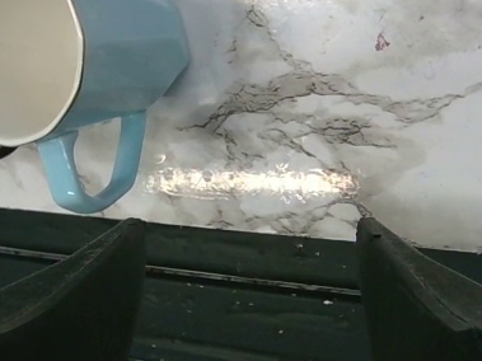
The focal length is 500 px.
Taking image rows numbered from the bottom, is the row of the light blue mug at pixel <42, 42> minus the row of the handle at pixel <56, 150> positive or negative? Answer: positive
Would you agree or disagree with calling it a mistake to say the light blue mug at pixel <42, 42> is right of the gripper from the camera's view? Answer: agree
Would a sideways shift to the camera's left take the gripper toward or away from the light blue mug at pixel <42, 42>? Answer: toward
